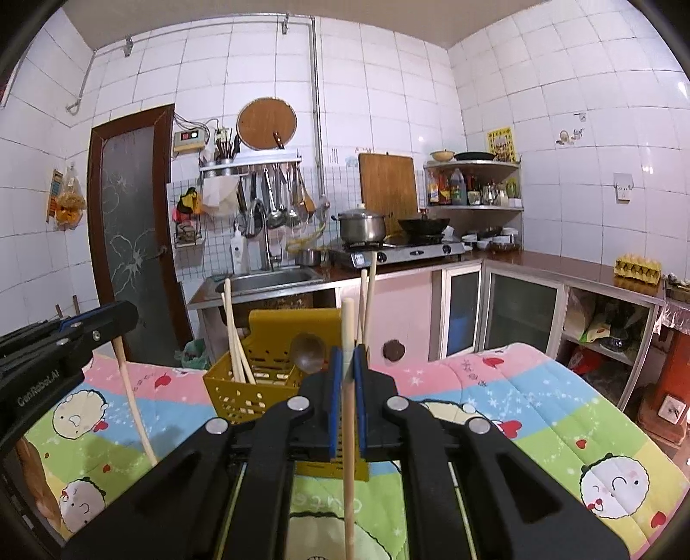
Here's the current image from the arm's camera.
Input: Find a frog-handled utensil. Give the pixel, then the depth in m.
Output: not in frame
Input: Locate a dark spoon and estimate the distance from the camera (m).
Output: (307,350), 0.3 m
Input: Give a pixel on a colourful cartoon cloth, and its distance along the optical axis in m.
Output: (539,400), 0.3 m
